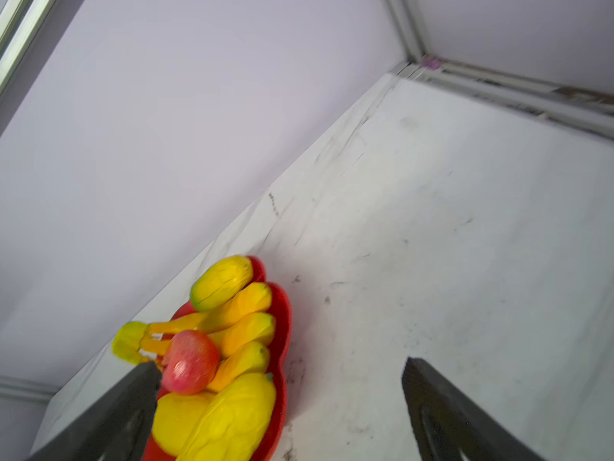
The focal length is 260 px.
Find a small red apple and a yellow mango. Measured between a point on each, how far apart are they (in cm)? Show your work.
Small red apple: at (190, 361), depth ≈ 27.5 cm
Yellow mango: at (226, 277), depth ≈ 30.7 cm
Difference in the image plane ≈ 8.3 cm
Depth difference = 30.7 - 27.5 = 3.2 cm
Total distance = √(difference in the image plane² + depth difference²) = √(8.3² + 3.2²) = 8.9 cm
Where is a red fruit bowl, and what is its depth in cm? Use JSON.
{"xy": [268, 447], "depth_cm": 20.3}
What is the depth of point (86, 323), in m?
0.64
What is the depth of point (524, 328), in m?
0.18
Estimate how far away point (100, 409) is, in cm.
7.1
